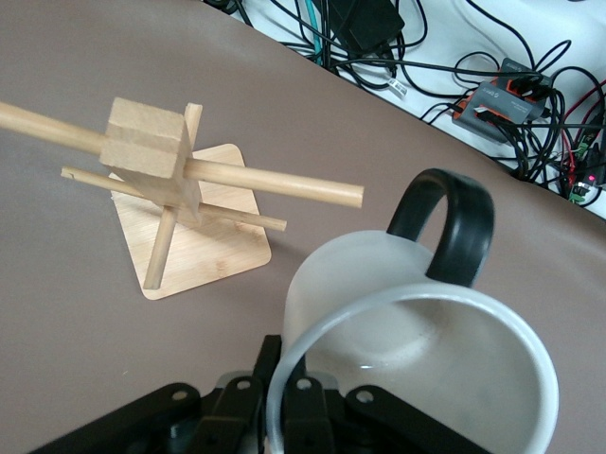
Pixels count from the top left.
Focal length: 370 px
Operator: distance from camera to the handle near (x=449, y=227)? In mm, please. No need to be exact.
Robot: 110 millimetres
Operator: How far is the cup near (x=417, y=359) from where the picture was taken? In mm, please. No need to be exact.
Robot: 185 millimetres
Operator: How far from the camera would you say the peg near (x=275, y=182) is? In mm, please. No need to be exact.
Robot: 156 millimetres
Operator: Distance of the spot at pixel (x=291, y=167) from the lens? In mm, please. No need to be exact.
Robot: 493 millimetres
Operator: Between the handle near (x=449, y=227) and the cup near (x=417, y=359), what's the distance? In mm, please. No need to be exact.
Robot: 100 millimetres
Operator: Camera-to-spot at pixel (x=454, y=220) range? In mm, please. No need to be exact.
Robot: 109 millimetres
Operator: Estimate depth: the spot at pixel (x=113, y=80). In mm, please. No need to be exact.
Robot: 444 millimetres
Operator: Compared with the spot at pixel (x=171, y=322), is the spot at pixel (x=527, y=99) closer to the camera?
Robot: no
